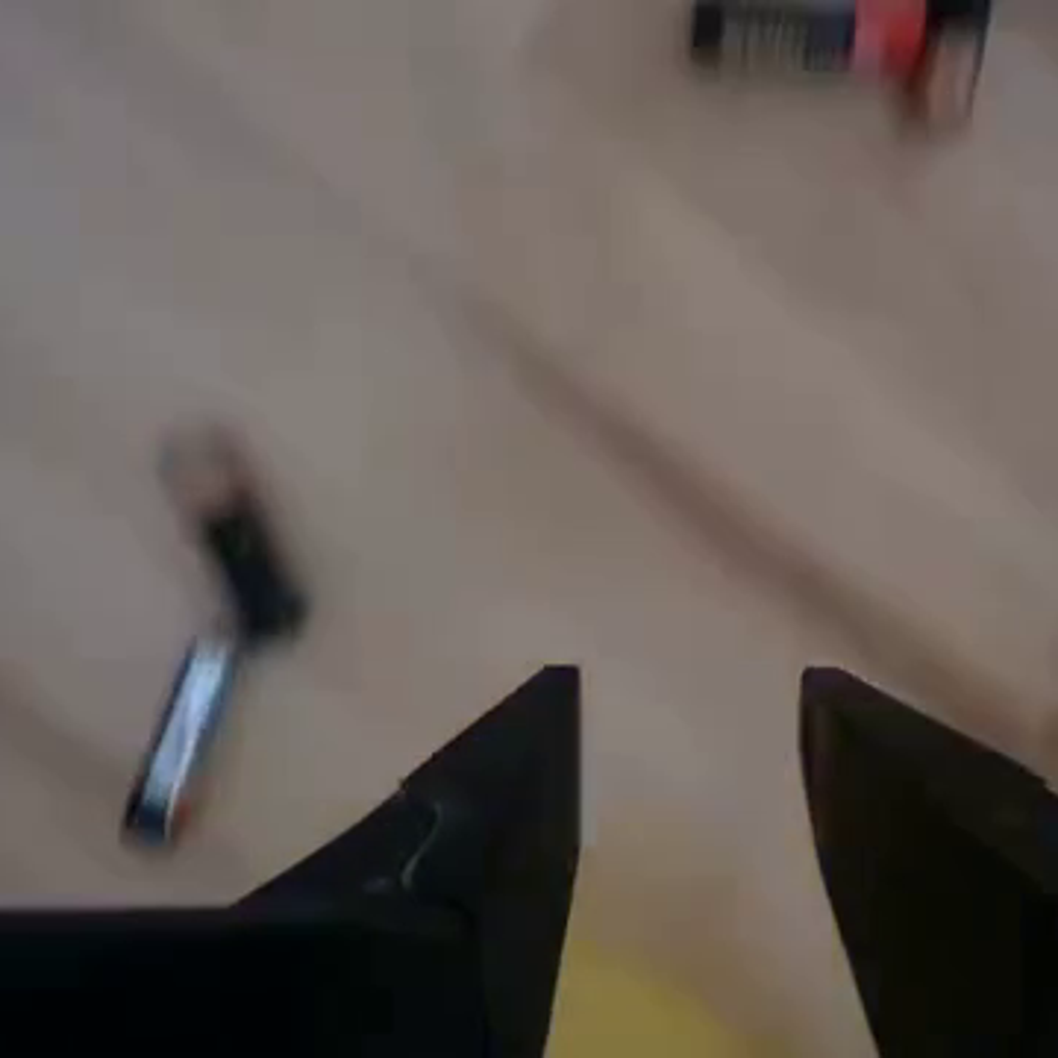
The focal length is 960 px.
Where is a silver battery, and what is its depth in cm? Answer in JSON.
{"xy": [201, 689], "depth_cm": 21.3}
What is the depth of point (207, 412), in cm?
21.1
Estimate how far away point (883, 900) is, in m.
0.08
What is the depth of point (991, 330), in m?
0.22
